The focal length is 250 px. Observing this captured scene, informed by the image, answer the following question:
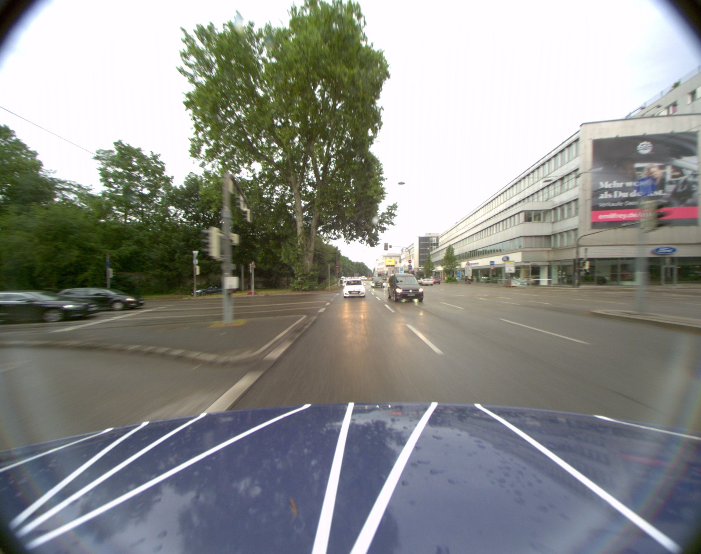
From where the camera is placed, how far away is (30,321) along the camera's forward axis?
1067 centimetres

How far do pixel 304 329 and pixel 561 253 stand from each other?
121ft

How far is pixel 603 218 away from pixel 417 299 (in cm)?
2834

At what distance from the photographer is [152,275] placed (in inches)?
1089

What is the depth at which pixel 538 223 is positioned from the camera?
33.8 meters

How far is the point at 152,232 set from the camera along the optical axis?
30193 millimetres

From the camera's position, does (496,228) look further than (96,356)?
Yes

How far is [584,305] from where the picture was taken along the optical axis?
12.0m

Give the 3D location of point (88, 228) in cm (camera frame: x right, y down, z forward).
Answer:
(-2721, -528, 2544)

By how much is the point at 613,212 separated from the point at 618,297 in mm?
17936

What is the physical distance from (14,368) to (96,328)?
5.45m

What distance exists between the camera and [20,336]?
8.87 metres

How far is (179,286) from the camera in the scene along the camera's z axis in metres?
31.1

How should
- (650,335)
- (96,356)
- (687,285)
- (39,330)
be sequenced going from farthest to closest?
(687,285), (39,330), (650,335), (96,356)

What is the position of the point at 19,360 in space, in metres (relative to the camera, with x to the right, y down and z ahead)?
(-8.01, 1.95, 5.92)

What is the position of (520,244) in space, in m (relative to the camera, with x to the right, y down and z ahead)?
(24.22, -5.06, 35.34)

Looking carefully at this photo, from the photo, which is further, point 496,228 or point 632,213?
point 496,228

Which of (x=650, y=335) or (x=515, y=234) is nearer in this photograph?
(x=650, y=335)

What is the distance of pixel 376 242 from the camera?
34785 mm

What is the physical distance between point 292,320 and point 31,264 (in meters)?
28.6

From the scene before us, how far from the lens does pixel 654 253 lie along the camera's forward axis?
2713 cm

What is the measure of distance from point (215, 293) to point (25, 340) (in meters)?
19.3

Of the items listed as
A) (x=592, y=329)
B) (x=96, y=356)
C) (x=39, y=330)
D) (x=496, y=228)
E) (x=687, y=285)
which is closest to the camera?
(x=96, y=356)
